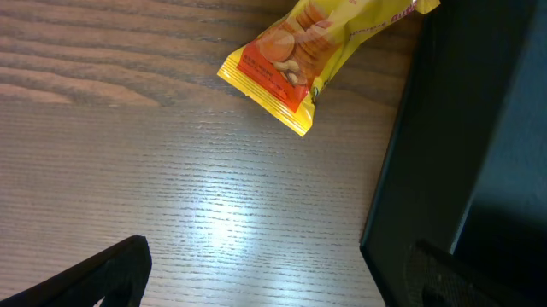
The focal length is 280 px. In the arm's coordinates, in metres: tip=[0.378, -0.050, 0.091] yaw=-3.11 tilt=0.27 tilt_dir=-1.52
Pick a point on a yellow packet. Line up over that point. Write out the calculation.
Yellow packet: at (282, 68)
Where the gripper would land: (275, 175)
Offset right in the image: about 0.003 m
Offset up in the image: about 0.068 m
Image right, in the arm's axes = (cos(yaw), sin(yaw)) = (cos(-3.11), sin(-3.11)) = (-1.000, -0.032)
Image up, in the arm's axes = (-sin(yaw), cos(yaw)) = (0.032, -1.000)
Move = offset right * image right + offset up * image up = 0.003 * (-1.000, -0.032) + 0.068 * (0.032, -1.000) = (-0.001, -0.068) m
Goal = tip + move = (0.378, -0.050) + (-0.001, -0.068) = (0.377, -0.118) m
Distance to move = sqrt((-0.001)^2 + (-0.068)^2) = 0.068 m
Lined up already (within 0.02 m)? 0.068 >= 0.02, so no
